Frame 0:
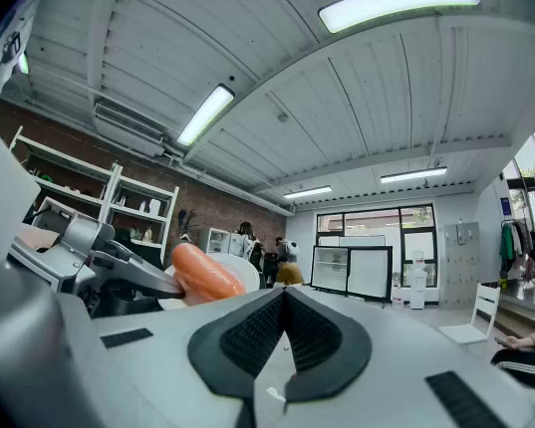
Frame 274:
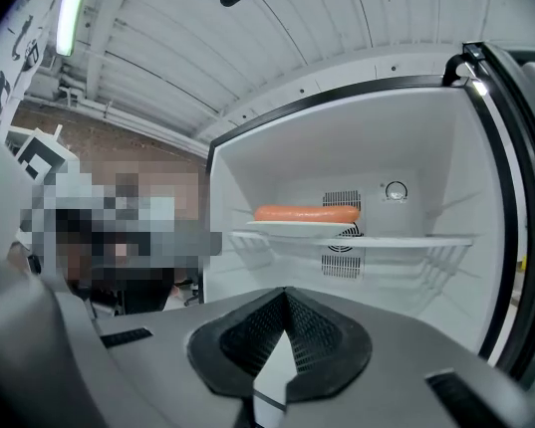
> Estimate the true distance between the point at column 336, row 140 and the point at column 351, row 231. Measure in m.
Roughly 0.19 metres
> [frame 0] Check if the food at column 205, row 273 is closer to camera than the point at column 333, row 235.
Yes
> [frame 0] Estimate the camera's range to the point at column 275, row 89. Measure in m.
Roughly 1.40 metres
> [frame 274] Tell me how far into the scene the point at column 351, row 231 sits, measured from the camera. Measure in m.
Roughly 0.28 metres
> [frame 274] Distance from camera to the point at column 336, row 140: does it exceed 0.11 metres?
Yes
